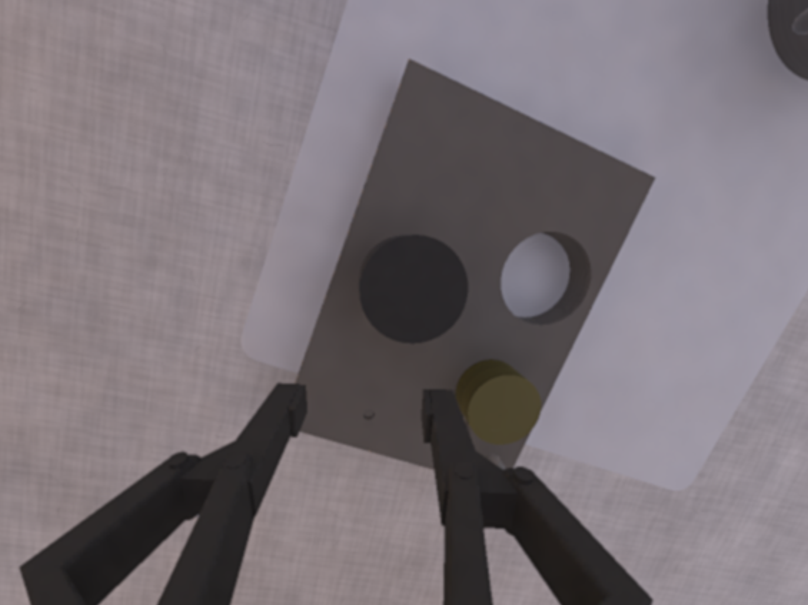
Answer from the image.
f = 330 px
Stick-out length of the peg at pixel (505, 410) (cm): 2
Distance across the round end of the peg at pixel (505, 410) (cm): 4
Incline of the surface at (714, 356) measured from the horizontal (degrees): 0
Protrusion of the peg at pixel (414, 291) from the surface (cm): 4
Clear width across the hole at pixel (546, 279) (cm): 5
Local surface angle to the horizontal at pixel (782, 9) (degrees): 88
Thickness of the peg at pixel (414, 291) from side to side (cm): 5
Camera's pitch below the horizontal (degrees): 76
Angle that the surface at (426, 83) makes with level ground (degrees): 0
